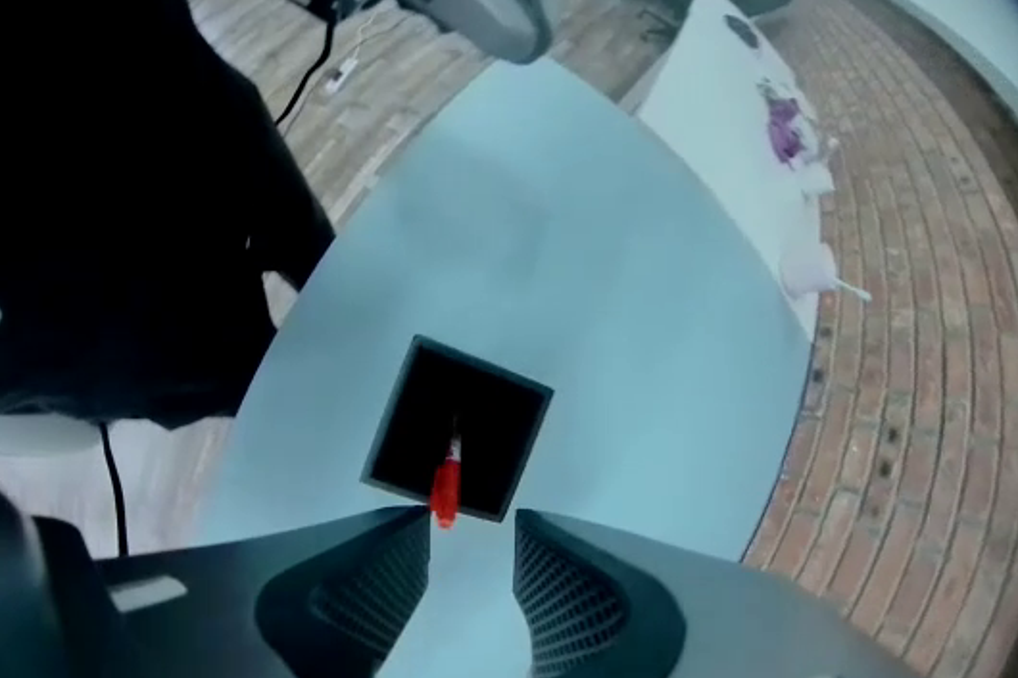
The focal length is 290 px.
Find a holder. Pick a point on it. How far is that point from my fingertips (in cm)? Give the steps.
Where the fingertips would meet: pixel (455, 506), depth ≈ 10.7 cm
Holder: pixel (463, 427), depth ≈ 16.8 cm
Ahead = object depth − fingertip depth = 16.8 − 10.7 = 6.1 cm
Right of the fingertips ≈ 0.1 cm
Down from the fingertips ≈ -1.9 cm
Total distance = √(ahead² + right² + down²) = √(6.1² + 0.1² + (-1.9)²) = 6.4 cm
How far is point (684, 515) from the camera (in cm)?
33.2
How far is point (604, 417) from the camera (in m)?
0.302
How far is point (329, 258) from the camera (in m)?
0.250
